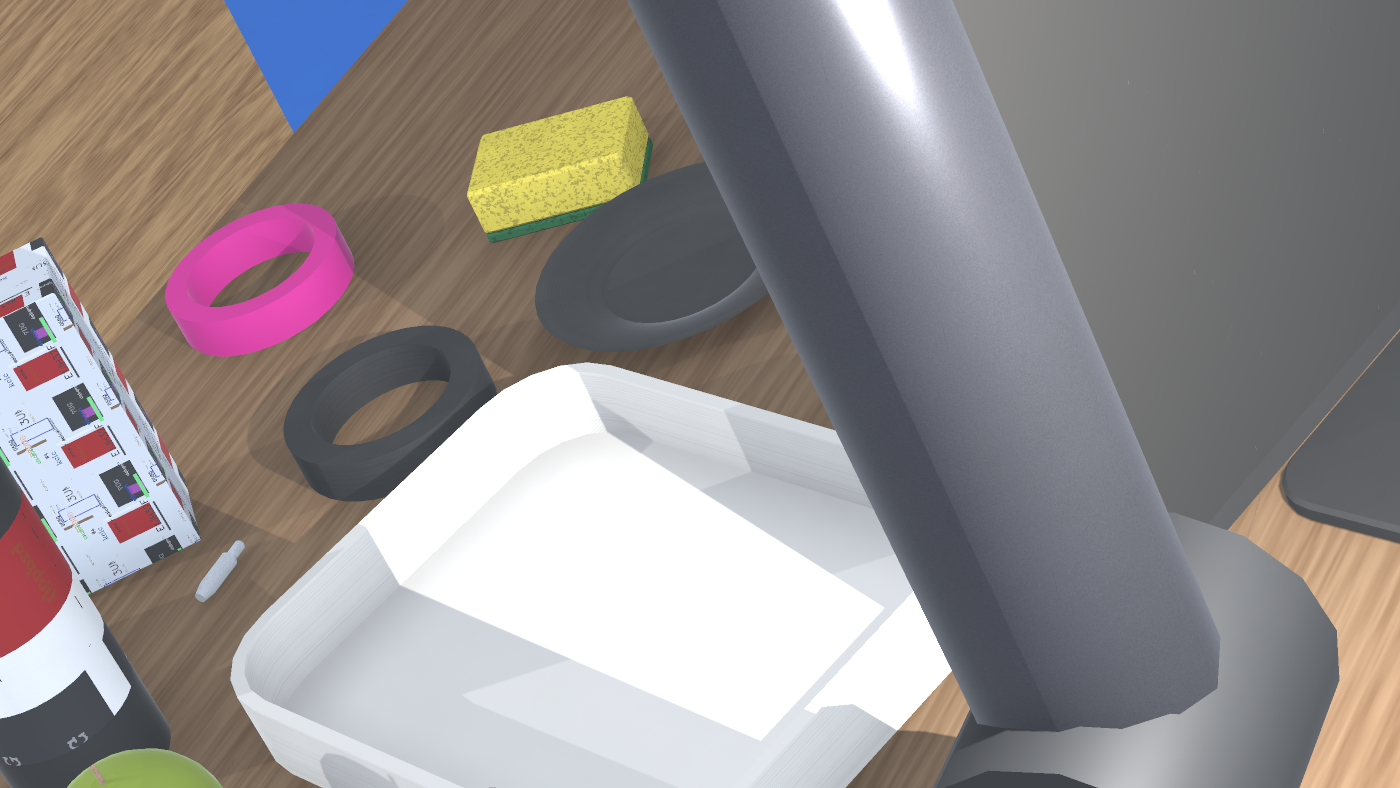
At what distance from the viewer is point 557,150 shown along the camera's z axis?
1.80m

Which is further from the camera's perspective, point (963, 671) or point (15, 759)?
point (15, 759)

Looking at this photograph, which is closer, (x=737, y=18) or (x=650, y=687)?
(x=737, y=18)

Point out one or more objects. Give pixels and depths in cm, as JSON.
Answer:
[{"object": "plug", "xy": [219, 572], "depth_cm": 165.5}, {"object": "tray", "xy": [600, 607], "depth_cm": 153.1}]

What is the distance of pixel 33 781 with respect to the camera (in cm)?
153.8

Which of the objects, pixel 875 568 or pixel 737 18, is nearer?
pixel 737 18

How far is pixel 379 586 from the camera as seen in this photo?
1.59 m

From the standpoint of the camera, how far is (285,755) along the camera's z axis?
1512 millimetres

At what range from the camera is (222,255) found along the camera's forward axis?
73.87 inches

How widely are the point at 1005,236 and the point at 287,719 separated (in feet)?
2.04

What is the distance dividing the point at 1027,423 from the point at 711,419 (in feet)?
1.93

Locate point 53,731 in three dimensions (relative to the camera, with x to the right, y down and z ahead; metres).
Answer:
(-0.289, 0.151, 1.520)

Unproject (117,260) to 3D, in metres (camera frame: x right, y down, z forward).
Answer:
(-0.582, -0.133, 3.397)

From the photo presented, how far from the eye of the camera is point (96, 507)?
5.476 ft

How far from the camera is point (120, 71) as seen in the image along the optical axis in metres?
3.39

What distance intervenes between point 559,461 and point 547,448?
0.045ft

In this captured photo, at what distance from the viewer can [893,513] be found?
101.0 centimetres

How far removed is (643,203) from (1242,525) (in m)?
0.46
